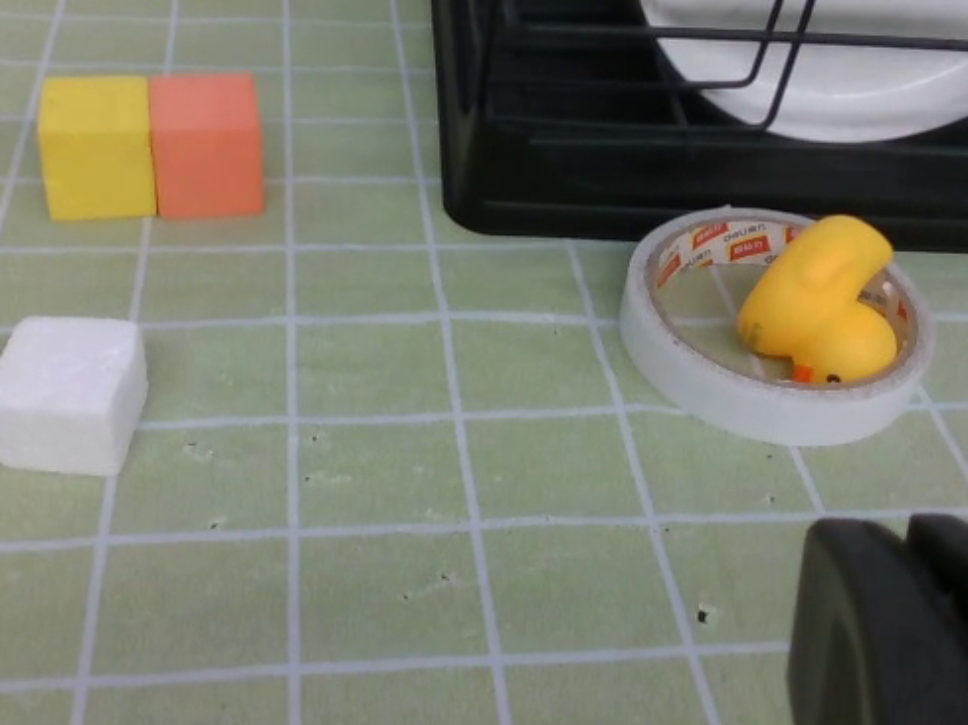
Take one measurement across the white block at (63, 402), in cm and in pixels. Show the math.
True size ≈ 4.4 cm
Endpoints: (59, 471), (70, 317)
Apparent size = sqrt((70 - 59)^2 + (471 - 317)^2) = 154 px
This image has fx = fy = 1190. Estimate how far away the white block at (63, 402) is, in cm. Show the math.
Depth = focal length * true size / apparent size = 1190 * 4.4 / 154 = 34.0 cm
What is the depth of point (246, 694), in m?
0.292
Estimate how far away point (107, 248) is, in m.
0.420
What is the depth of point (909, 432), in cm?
37.7
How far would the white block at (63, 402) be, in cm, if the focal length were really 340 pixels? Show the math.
Depth = focal length * true size / apparent size = 340 * 4.4 / 154 = 9.7 cm
